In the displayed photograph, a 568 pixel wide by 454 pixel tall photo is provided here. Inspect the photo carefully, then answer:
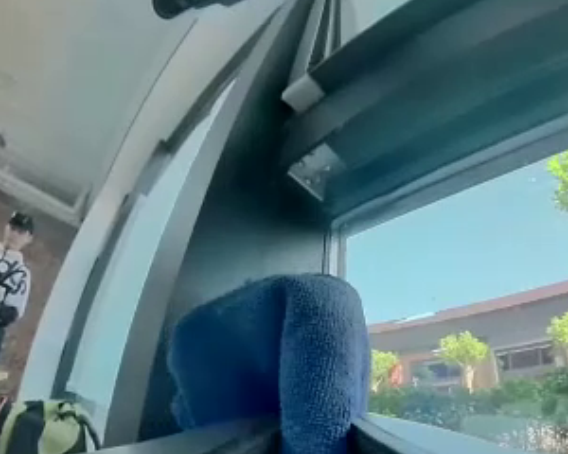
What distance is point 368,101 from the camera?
181mm

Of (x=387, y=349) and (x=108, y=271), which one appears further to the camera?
(x=108, y=271)

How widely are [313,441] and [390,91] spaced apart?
7.40 inches

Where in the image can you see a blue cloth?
(277, 405)

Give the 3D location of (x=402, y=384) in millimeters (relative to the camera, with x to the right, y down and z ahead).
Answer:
(84, 112, 172)

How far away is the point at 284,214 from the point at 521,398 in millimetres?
209

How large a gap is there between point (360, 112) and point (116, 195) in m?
3.218

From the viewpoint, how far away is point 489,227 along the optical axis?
0.180 meters

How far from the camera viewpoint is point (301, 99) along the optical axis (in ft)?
0.842

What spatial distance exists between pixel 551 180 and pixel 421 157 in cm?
10.0

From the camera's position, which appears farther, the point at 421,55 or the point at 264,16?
the point at 264,16

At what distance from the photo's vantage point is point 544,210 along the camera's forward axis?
154 millimetres

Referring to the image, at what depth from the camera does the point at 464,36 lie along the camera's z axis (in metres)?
0.143

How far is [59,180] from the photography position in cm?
321.9

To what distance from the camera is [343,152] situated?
243mm

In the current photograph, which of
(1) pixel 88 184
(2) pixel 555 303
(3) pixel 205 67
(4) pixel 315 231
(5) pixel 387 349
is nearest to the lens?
(2) pixel 555 303

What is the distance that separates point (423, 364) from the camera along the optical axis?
0.560ft

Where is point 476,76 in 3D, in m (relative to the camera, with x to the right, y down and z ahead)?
(0.121, -0.103, 0.156)
